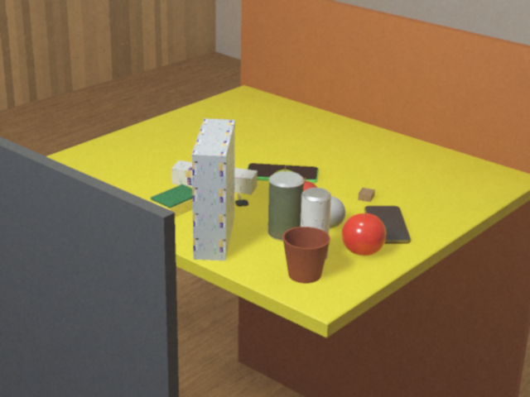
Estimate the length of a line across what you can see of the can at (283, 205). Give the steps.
Physical size ≈ 6.1 cm
Edge pixels: (269, 205), (301, 207)
Apparent size = √((301 - 269)² + (207 - 205)²) = 32 px
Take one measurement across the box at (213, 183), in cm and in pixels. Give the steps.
Physical size ≈ 26.9 cm
Edge pixels: (213, 119), (213, 260)
Apparent size = 260 - 119 = 141 px
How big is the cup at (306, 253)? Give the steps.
Physical size ≈ 10.5 cm
Edge pixels: (306, 227), (306, 283)
Apparent size = 283 - 227 = 56 px
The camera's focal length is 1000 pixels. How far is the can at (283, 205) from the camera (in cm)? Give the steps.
Distance = focal length × physical size / apparent size = 1000 × 6.1 / 32 = 190.6 cm
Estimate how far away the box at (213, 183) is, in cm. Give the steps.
Distance = focal length × physical size / apparent size = 1000 × 26.9 / 141 = 190.8 cm
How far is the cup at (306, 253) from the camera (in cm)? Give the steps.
Distance = focal length × physical size / apparent size = 1000 × 10.5 / 56 = 187.5 cm
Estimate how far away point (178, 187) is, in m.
2.06
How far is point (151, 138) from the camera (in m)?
2.37
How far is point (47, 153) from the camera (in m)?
4.58
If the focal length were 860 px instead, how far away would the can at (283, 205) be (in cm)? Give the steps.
Distance = focal length × physical size / apparent size = 860 × 6.1 / 32 = 163.9 cm
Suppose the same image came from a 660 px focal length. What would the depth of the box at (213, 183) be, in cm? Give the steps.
Distance = focal length × physical size / apparent size = 660 × 26.9 / 141 = 125.9 cm
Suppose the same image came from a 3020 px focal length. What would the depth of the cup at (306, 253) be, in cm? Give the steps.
Distance = focal length × physical size / apparent size = 3020 × 10.5 / 56 = 566.2 cm
